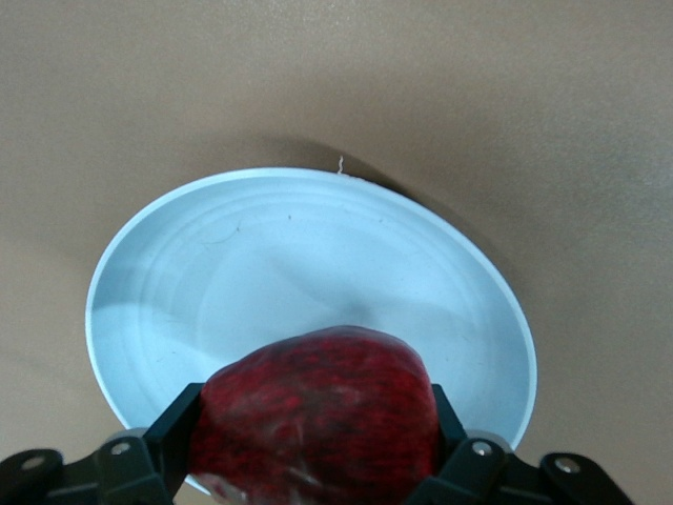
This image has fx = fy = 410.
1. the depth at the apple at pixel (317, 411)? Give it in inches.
It's about 4.7 inches away.
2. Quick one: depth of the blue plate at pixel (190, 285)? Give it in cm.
About 19.0 centimetres.
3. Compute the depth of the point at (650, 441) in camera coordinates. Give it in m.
Somewhere near 0.204 metres.
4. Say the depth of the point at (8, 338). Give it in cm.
The depth is 22.9 centimetres.
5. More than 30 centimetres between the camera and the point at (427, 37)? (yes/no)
no
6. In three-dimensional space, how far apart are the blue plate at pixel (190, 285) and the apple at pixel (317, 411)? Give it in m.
Roughly 0.100 metres in a straight line.
